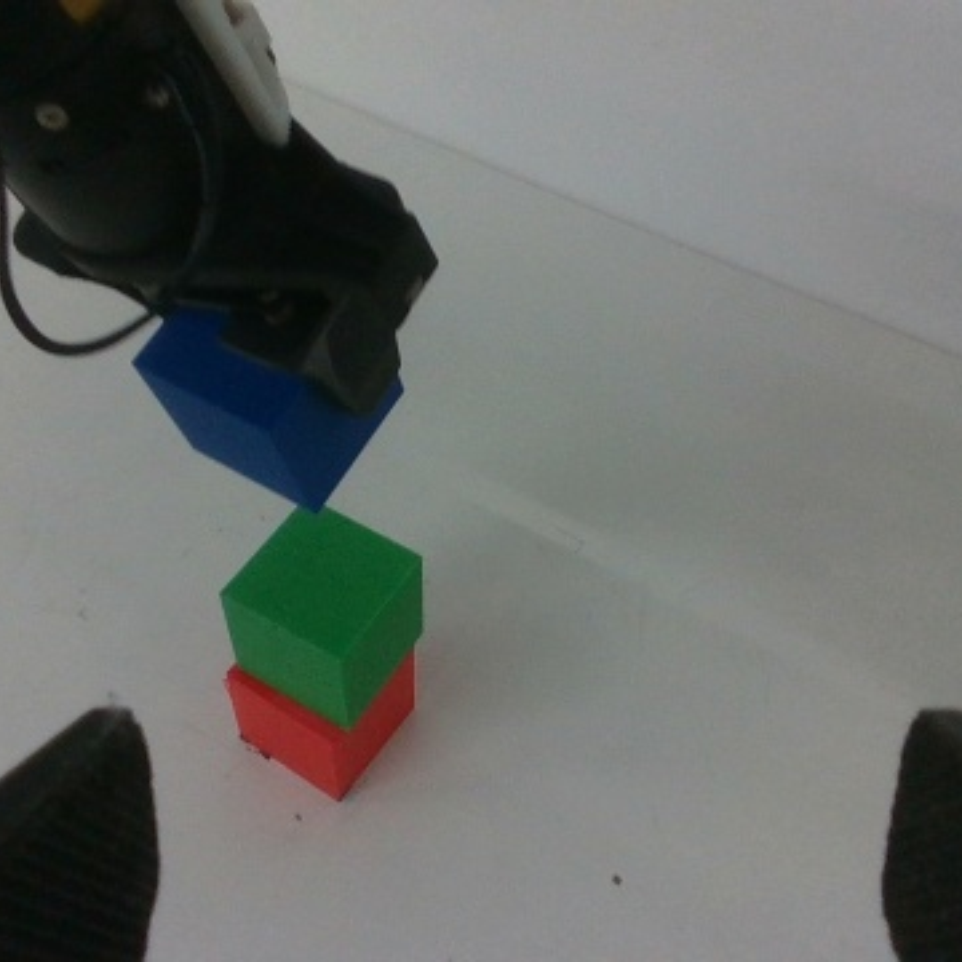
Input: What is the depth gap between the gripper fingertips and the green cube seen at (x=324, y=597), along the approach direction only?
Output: 26.4 centimeters.
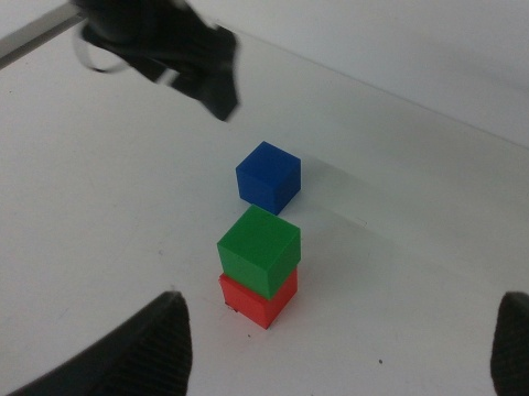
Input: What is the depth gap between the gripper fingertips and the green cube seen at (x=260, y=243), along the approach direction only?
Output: 26.7 centimeters.
